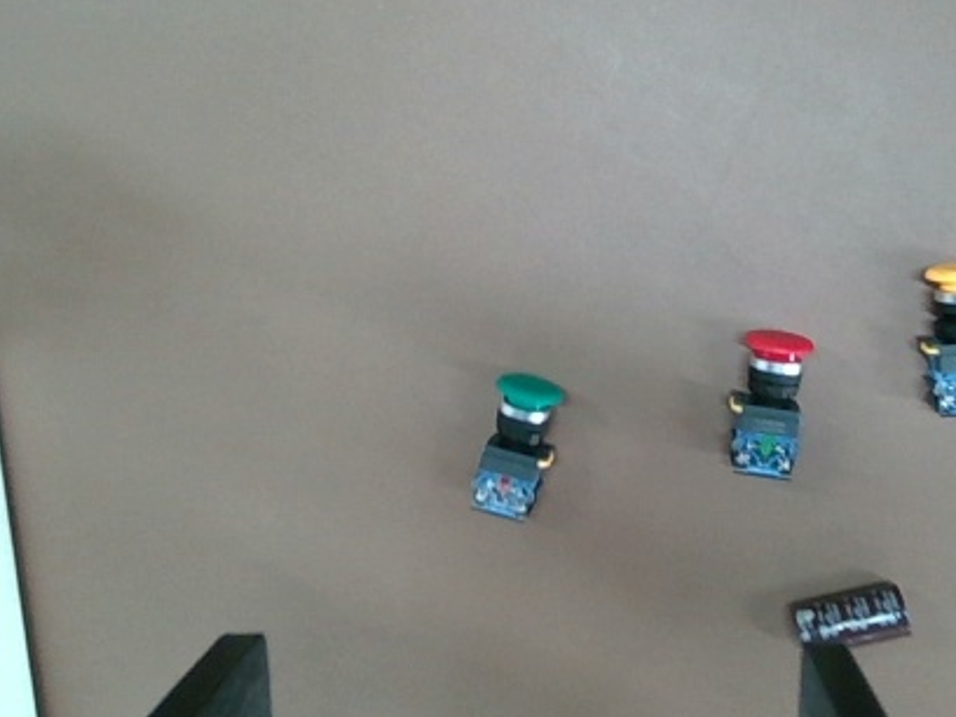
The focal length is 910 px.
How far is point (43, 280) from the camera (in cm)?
55.4
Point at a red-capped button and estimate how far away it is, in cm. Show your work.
Position in the image: (772, 343)
Endpoints: (746, 345), (814, 345)
Apparent size = 814 − 746 = 68 px
Physical size ≈ 3.7 cm
Depth = focal length × physical size / apparent size = 910 × 3.7 / 68 = 49.5 cm
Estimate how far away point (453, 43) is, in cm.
51.1
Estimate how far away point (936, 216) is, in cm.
50.0
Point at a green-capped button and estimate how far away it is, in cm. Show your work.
Position in the image: (533, 394)
Endpoints: (500, 392), (563, 392)
Apparent size = 563 − 500 = 63 px
Physical size ≈ 3.6 cm
Depth = focal length × physical size / apparent size = 910 × 3.6 / 63 = 52.0 cm
